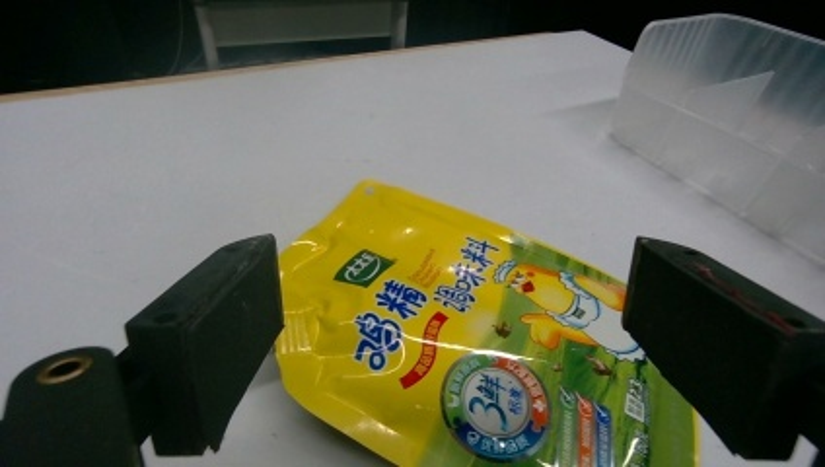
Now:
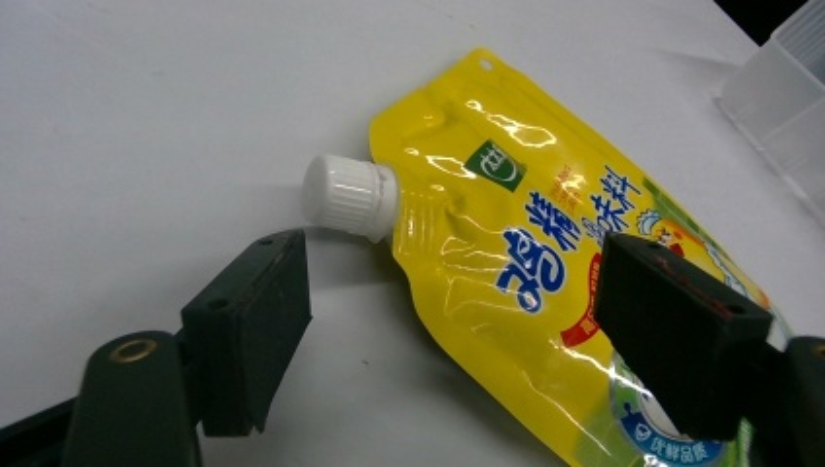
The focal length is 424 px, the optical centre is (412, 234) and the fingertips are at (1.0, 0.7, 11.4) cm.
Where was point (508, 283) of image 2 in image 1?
[363, 354]
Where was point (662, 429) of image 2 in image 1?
[487, 430]
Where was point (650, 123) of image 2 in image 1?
[537, 180]
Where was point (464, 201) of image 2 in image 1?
[329, 305]
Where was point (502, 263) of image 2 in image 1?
[356, 341]
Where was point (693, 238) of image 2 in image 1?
[548, 271]
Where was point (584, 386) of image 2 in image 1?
[423, 413]
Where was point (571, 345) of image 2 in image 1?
[408, 386]
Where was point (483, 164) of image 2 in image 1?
[347, 273]
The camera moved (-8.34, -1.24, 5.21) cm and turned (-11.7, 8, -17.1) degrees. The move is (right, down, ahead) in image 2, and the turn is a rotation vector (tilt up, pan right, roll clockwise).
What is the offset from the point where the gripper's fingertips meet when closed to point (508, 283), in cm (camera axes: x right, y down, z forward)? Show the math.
Same point in image 1: (363, 354)
Lens distortion: small
Without the rotation = (363, 354) rotated by (11.7, -8, 17.1) degrees = (284, 240)
Shift in x = 284 - 508 = -224 px
Pixels from centre = 284 - 412 = -128 px
Depth = (focal length · move right - pixels from centre · move ahead) / shift = (424 · (-8.34) - (-128) · 5.21) / (-224) = (-3536.16 - (-666.88)) / (-224) = -2869.28 / (-224) = 12.8 cm
Right of the camera = (x - centre x) · depth / focal length = (508 - 412) · 12.8 / 424 = 2.9 cm
Down from the camera = (y - centre y) · depth / focal length = (283 - 234) · 12.8 / 424 = 1.5 cm
Offset = (right, down, depth) - fingertips = (2.9, 1.5, 12.8) - (1.0, 0.7, 11.4) = (1.9, 0.8, 1.4) cm
Is that point where the fingertips would close? maybe
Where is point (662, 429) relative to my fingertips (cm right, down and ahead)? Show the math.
Same point in image 1: (487, 430)
Lens distortion: small
Without the rotation = (487, 430) rotated by (11.7, -8, 17.1) degrees = (381, 337)
Shift in x = 381 - 662 = -281 px
Pixels from centre = 381 - 412 = -31 px
Depth = (focal length · move right - pixels from centre · move ahead) / shift = (424 · (-8.34) - (-31) · 5.21) / (-281) = (-3536.16 - (-161.51)) / (-281) = -3374.65 / (-281) = 12.0 cm
Right of the camera = (x - centre x) · depth / focal length = (662 - 412) · 12.0 / 424 = 7.1 cm
Down from the camera = (y - centre y) · depth / focal length = (429 - 234) · 12.0 / 424 = 5.5 cm
Offset = (right, down, depth) - fingertips = (7.1, 5.5, 12.0) - (1.0, 0.7, 11.4) = (6.1, 4.8, 0.6) cm
Is that point where the fingertips would close? no
